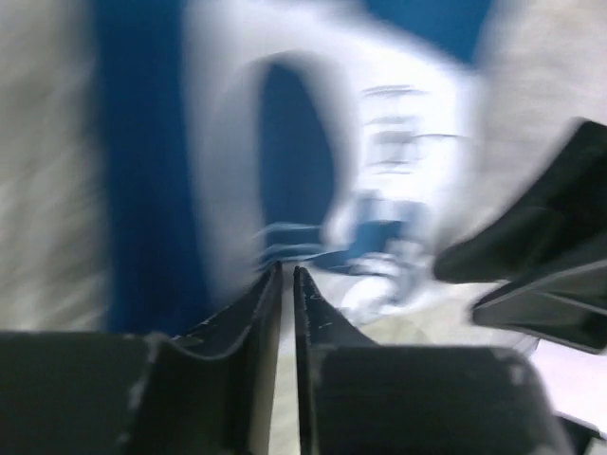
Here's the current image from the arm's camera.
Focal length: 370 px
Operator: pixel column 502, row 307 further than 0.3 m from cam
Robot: No.
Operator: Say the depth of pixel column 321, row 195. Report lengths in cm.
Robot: I'd estimate 19.4 cm.
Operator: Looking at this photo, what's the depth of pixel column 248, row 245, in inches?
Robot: About 6.8 in.
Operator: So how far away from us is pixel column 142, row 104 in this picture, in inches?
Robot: The depth is 4.9 in.
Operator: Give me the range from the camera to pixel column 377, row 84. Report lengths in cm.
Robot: Maybe 19.4 cm.
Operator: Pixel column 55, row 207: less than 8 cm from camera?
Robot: No.
